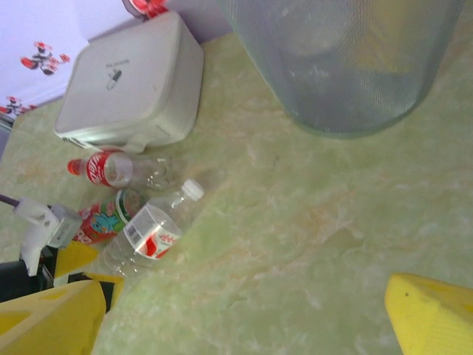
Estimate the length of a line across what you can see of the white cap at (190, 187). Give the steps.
Physical size ≈ 3.2 cm
Edge pixels: (184, 182), (201, 197)
Size in pixels = √((201 − 184)² + (197 − 182)²) = 23 px
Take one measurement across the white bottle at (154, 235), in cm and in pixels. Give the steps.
Physical size ≈ 6.6 cm
Edge pixels: (134, 216), (168, 249)
Size in pixels = √((168 − 134)² + (249 − 216)²) = 47 px
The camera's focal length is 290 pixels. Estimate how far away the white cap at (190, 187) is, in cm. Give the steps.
Distance from the camera = focal length × physical size / size in pixels = 290 × 3.2 / 23 = 40.3 cm
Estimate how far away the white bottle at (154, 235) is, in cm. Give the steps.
Distance from the camera = focal length × physical size / size in pixels = 290 × 6.6 / 47 = 40.7 cm
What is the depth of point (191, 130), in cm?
50.7
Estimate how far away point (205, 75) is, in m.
0.545
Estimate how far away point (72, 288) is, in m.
0.083
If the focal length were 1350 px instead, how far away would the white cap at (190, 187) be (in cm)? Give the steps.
Distance from the camera = focal length × physical size / size in pixels = 1350 × 3.2 / 23 = 187.8 cm
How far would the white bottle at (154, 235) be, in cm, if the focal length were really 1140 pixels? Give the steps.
Distance from the camera = focal length × physical size / size in pixels = 1140 × 6.6 / 47 = 160.1 cm
